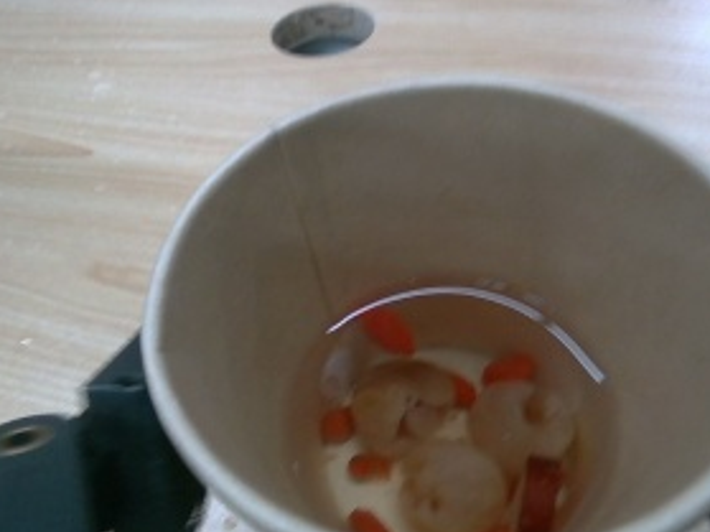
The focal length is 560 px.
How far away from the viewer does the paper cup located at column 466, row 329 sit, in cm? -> about 12.9 centimetres
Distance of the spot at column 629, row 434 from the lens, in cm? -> about 8.9 centimetres
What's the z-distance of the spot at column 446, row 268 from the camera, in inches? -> about 4.9 inches
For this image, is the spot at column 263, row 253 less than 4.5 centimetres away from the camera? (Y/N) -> N
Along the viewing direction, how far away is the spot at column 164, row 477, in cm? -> about 7.2 centimetres
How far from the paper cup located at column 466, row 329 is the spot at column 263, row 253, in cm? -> about 5.6 centimetres
